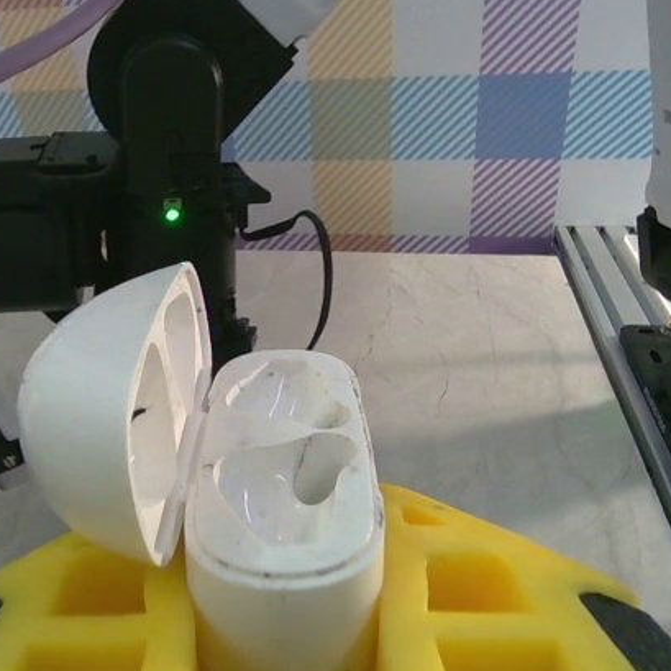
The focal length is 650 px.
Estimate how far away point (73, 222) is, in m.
0.254
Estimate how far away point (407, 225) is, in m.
0.730
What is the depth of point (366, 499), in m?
0.065
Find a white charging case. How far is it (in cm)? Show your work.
Location: (284, 479)
Edge pixels: (67, 317), (376, 599)
Apparent size = √((376 - 67)² + (599 - 317)²) = 418 px
Physical size ≈ 4.4 cm
Depth = focal length · physical size / apparent size = 650 · 4.4 / 418 = 6.8 cm
